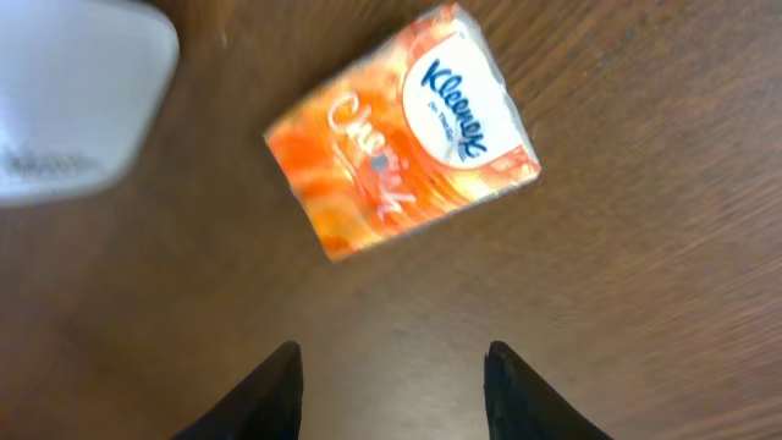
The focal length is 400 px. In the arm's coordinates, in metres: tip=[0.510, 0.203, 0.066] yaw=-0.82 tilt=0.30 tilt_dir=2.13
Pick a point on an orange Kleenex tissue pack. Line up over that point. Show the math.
Orange Kleenex tissue pack: at (400, 146)
Spot straight below the gripper: (439, 244)
Error right in the picture ≈ -0.010 m
Error up in the picture ≈ 0.042 m
Picture right, in the arm's axes = (cos(yaw), sin(yaw)) = (cos(-0.82), sin(-0.82)) = (0.682, -0.731)
Picture up, in the arm's axes = (-sin(yaw), cos(yaw)) = (0.731, 0.682)
Move = error right · picture right + error up · picture up = -0.010 · (0.682, -0.731) + 0.042 · (0.731, 0.682) = (0.024, 0.036) m
Target = tip + move = (0.510, 0.203) + (0.024, 0.036) = (0.534, 0.239) m
Distance to move = √(0.024² + 0.036²) = 0.043 m
Lined up already (within 0.02 m)? 0.043 ≥ 0.02, so no
